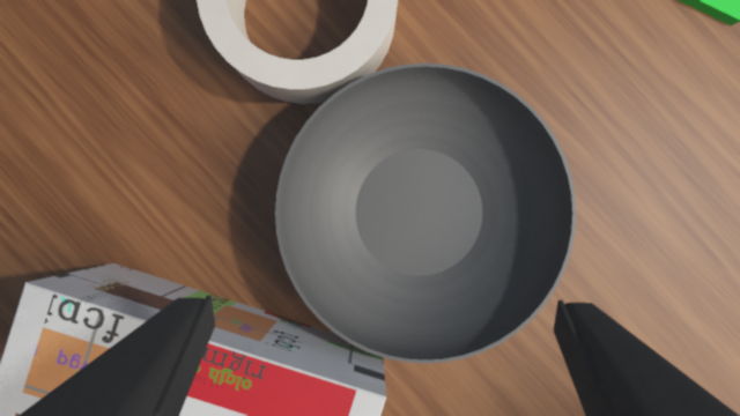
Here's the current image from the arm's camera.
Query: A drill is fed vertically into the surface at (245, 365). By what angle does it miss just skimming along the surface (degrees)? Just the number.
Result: 90
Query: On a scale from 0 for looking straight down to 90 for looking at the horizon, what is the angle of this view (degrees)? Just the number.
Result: 0
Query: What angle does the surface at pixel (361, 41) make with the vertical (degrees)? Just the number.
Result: 90
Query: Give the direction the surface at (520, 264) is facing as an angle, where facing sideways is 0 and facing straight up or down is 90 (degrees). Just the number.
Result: 46
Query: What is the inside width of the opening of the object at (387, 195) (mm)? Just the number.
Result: 153
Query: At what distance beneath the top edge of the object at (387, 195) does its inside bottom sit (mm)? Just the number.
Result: 48
